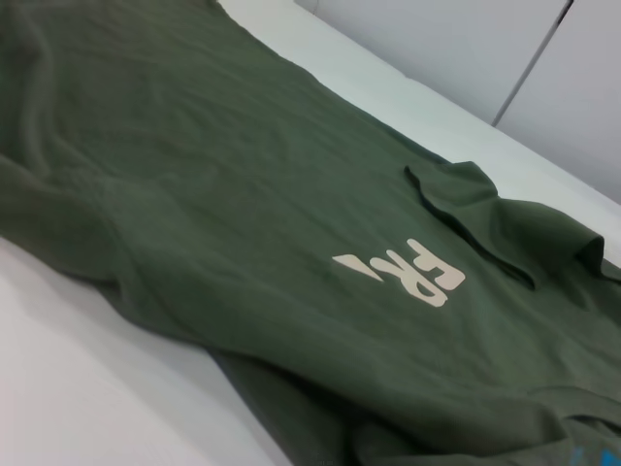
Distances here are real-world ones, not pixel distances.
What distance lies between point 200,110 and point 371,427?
294mm

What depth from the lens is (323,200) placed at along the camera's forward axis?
0.41 meters

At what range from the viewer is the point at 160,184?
33.2 cm

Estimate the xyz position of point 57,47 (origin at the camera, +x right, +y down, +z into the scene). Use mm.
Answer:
(-177, -137, 429)

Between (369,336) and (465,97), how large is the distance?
2.414 feet

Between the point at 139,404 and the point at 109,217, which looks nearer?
the point at 139,404

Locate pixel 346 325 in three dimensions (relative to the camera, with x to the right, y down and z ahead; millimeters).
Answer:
(21, 44, 294)

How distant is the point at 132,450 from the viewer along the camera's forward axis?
0.19m

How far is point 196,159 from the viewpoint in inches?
14.92

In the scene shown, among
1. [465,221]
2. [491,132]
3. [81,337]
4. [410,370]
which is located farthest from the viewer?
[491,132]

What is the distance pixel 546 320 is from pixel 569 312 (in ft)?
0.13

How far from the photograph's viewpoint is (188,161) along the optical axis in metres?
0.37

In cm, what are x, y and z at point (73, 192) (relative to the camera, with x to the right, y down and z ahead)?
(-9.4, -1.8, 24.2)

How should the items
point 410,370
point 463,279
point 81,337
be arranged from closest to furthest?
point 81,337, point 410,370, point 463,279

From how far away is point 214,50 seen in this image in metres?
0.59

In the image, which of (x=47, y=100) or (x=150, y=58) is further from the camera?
(x=150, y=58)

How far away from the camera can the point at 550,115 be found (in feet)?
2.88

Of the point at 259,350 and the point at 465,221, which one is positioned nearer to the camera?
the point at 259,350

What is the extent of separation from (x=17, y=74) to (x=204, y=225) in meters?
0.16

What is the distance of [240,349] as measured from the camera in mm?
227

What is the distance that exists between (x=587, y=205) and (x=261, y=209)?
521 millimetres

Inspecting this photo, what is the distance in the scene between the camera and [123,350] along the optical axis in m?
0.23

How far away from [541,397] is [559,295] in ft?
0.48
